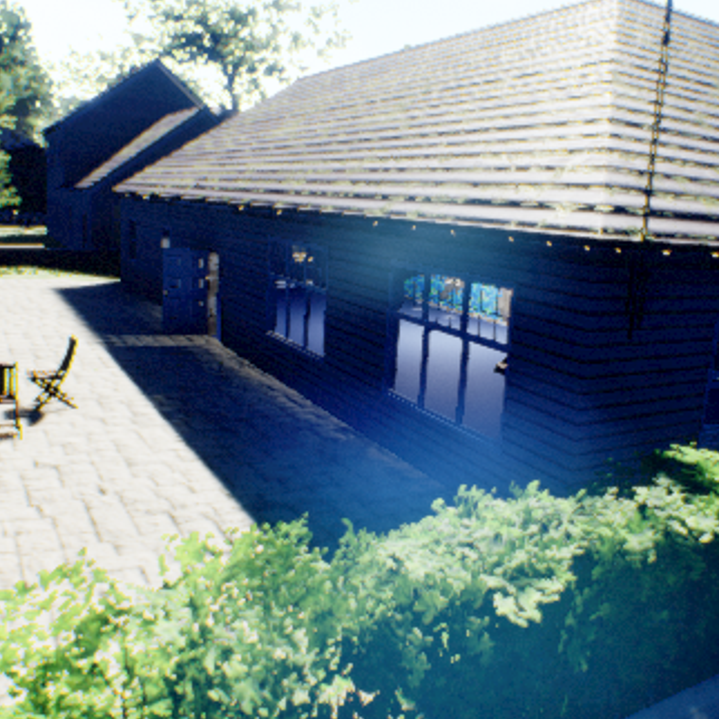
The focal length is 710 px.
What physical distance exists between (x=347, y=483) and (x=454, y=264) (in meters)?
3.19

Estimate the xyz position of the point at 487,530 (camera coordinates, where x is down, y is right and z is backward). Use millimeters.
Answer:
(1048, 810, -4396)

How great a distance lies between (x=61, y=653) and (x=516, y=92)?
34.9 ft

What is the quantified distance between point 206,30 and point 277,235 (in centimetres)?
4874

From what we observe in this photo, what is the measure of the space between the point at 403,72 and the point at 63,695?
1667cm

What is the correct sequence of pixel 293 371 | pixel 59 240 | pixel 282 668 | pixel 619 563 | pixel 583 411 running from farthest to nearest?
pixel 59 240 → pixel 293 371 → pixel 583 411 → pixel 619 563 → pixel 282 668

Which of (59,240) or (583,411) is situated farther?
(59,240)

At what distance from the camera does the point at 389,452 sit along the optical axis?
10.8 metres

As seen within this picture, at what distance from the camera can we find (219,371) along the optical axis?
15.2 m

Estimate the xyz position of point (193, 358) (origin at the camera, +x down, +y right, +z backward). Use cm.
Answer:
(-7, -361, -1633)

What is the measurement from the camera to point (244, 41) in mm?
57271

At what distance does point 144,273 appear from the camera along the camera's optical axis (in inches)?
1002

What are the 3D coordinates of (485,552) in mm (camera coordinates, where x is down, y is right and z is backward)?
(1152, 774, -4277)

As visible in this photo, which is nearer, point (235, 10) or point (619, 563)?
point (619, 563)

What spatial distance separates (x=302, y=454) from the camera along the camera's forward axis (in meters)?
10.6

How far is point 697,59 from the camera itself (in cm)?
1180

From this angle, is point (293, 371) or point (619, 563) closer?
point (619, 563)

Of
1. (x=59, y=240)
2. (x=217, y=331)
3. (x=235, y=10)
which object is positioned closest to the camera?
(x=217, y=331)

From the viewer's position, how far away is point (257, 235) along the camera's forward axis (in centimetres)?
1540

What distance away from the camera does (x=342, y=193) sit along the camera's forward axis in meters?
12.1

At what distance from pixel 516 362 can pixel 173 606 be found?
5.43 metres

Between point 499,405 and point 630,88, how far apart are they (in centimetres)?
632

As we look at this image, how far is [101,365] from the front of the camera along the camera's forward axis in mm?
15292
